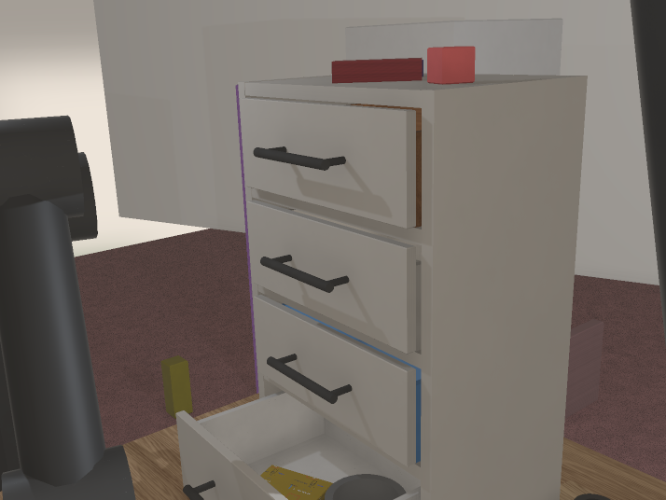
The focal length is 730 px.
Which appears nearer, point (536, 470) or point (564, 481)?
point (536, 470)

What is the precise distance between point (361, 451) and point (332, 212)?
0.38 meters

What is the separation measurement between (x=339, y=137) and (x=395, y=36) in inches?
68.76

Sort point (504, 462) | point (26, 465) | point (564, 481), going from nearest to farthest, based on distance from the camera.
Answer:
point (26, 465) < point (504, 462) < point (564, 481)

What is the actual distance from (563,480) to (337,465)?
0.983 ft

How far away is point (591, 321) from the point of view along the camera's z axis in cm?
271.9

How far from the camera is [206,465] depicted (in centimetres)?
86.2

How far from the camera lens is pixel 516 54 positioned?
7.848 feet

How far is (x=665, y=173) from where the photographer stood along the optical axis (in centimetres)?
36.0

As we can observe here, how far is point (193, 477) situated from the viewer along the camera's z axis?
2.970ft

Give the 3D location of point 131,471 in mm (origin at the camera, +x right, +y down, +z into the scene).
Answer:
(-282, 311, 1010)

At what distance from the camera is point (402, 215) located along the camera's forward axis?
0.68 meters

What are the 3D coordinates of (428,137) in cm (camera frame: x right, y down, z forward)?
(8.5, -10.0, 64.8)

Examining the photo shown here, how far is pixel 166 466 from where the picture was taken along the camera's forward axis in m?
1.02

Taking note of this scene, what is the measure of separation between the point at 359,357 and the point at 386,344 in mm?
40

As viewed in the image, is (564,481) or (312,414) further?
(312,414)

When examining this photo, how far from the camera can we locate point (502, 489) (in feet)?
2.68
